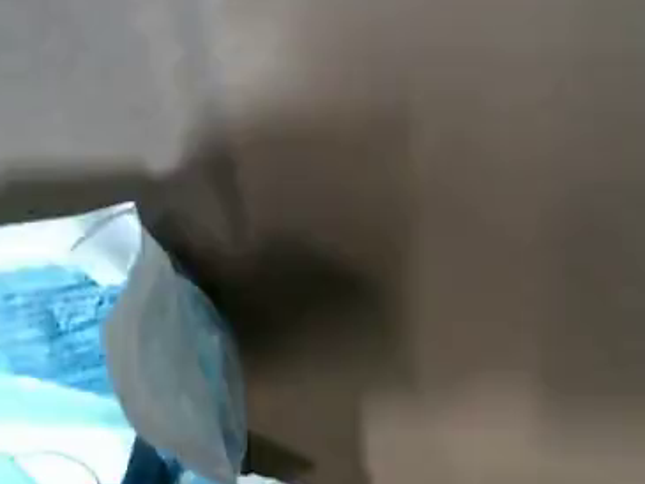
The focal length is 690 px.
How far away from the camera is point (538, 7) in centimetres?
9.1

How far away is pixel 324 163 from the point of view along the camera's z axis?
0.387 ft

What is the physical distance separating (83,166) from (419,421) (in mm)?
90

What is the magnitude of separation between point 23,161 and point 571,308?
0.112 m

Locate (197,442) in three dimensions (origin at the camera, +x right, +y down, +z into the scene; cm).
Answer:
(-2.3, 3.7, 12.7)

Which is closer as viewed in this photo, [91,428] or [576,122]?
[576,122]

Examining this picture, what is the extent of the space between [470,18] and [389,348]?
2.79 inches

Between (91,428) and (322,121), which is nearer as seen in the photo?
(322,121)

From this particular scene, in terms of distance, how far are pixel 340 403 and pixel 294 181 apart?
6.1cm

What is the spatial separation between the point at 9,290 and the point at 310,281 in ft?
0.236

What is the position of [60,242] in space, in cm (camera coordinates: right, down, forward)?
(-5.8, 0.0, 14.5)

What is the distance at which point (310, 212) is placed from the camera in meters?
0.125

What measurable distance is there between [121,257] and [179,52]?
0.166ft

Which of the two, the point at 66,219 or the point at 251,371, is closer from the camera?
the point at 66,219

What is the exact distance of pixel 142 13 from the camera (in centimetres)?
11.0

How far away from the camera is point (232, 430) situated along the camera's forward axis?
138 millimetres

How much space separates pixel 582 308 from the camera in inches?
4.80

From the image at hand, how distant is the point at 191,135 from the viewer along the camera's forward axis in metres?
0.122

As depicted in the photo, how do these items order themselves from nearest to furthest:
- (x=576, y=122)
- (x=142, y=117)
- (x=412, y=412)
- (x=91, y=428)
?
1. (x=576, y=122)
2. (x=142, y=117)
3. (x=412, y=412)
4. (x=91, y=428)

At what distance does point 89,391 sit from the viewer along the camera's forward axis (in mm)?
165

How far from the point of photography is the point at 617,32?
0.296ft

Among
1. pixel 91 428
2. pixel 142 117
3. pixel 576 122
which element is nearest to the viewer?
pixel 576 122

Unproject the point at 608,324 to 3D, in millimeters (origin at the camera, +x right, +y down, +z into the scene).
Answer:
(47, 14, 123)
